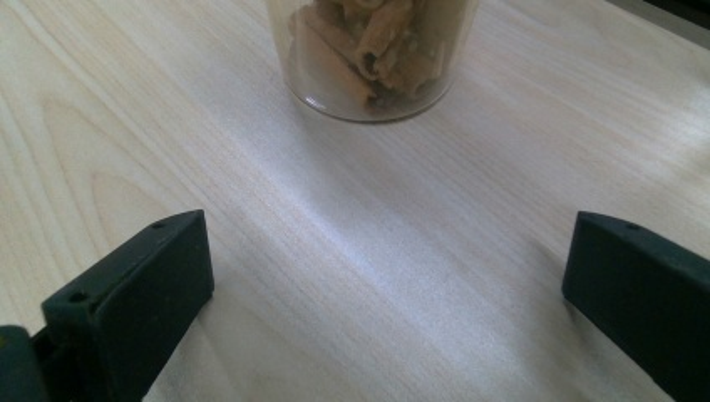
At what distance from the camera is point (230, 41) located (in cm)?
13.9

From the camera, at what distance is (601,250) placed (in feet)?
0.242

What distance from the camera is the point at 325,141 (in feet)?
0.387

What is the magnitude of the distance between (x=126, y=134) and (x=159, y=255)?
7.6 centimetres

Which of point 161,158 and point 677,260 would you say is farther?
point 161,158

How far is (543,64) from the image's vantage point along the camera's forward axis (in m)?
0.134

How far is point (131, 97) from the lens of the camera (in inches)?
4.98

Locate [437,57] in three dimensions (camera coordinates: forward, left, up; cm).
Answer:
(10.7, -2.5, 4.2)

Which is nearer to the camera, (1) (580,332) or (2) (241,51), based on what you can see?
(1) (580,332)

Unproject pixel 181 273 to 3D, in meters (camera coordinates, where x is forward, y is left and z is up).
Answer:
(0.070, 0.033, -0.014)

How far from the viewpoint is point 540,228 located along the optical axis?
10.4 cm

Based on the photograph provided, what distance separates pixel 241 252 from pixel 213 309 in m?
0.016

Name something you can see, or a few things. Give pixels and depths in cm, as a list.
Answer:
- pasta jar (374,54): 9.9 cm

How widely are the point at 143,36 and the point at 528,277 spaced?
16.1cm

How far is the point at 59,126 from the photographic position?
121 millimetres

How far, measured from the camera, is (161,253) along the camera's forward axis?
2.52 inches

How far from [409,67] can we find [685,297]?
0.080m

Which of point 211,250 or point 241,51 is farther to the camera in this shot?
point 241,51
